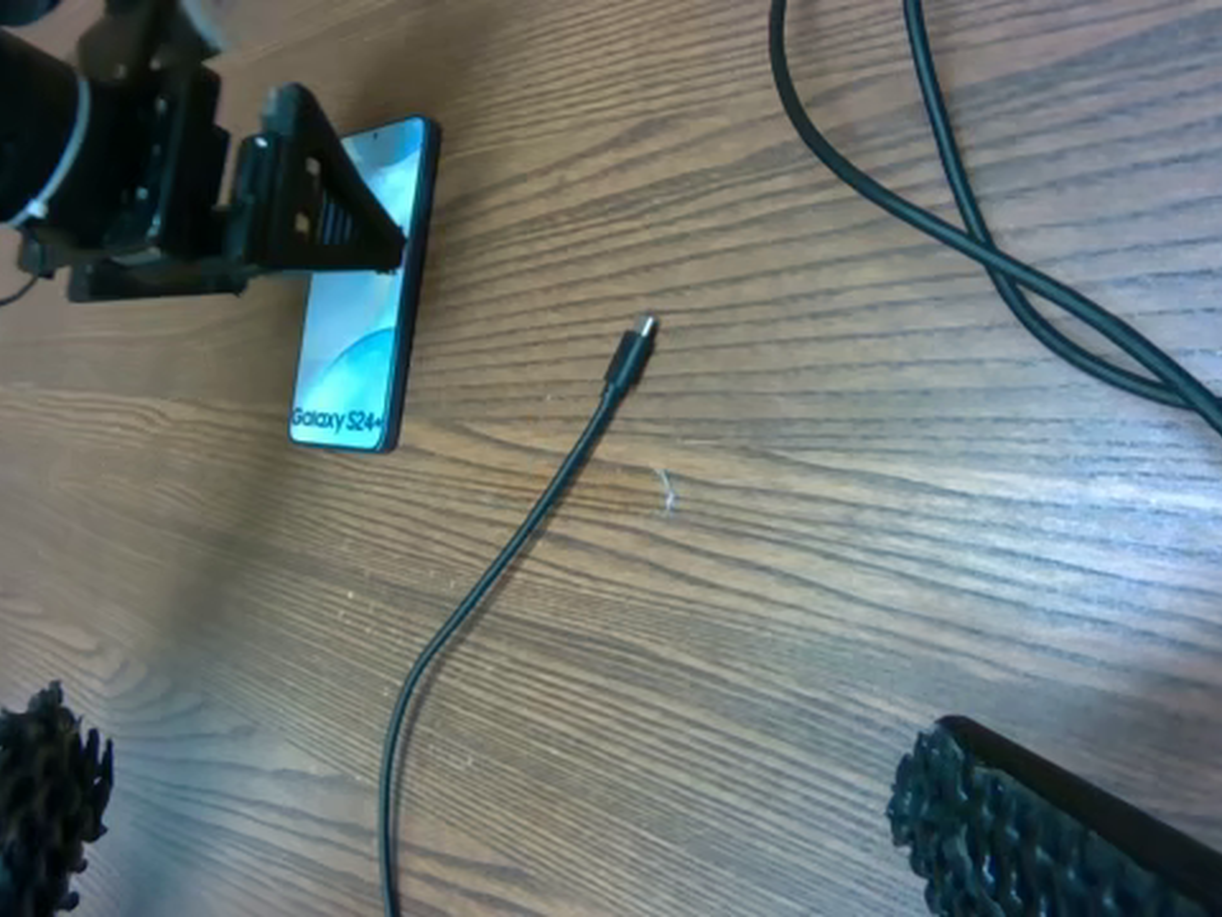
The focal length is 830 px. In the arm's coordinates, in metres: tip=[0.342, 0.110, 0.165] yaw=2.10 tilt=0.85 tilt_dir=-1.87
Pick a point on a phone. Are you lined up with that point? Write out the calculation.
Phone: pixel (360, 301)
Going straight down, the gripper lands at: (898, 660)
Error right in the picture ≈ -0.225 m
Error up in the picture ≈ 0.151 m
Picture right, in the arm's axes = (cos(yaw), sin(yaw)) = (cos(2.10), sin(2.10)) = (-0.505, 0.863)
Picture up, in the arm's axes = (-sin(yaw), cos(yaw)) = (-0.863, -0.505)
Move = error right · picture right + error up · picture up = -0.225 · (-0.505, 0.863) + 0.151 · (-0.863, -0.505) = (-0.017, -0.270) m
Goal = tip + move = (0.342, 0.110) + (-0.017, -0.270) = (0.325, -0.160) m
Length of the move = √((-0.017)² + (-0.270)²) = 0.271 m
Lined up (within 0.02 m)? 0.271 ≥ 0.02, so no
